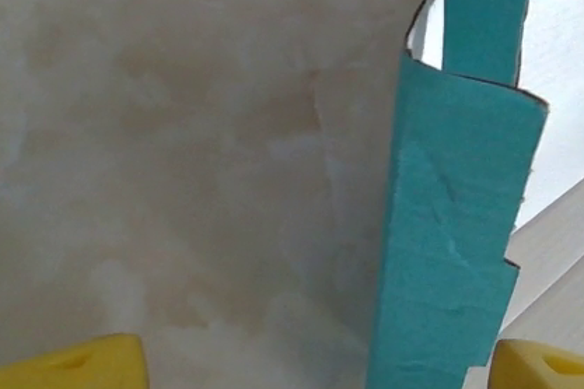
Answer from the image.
Aiming the tool tip at the paper box at pixel (478, 66) without moving forward requires 3.4 centimetres right and 4.0 centimetres up.
The forward distance from the fingertips along the gripper's pointing direction to the paper box at pixel (478, 66) is 4.5 centimetres.
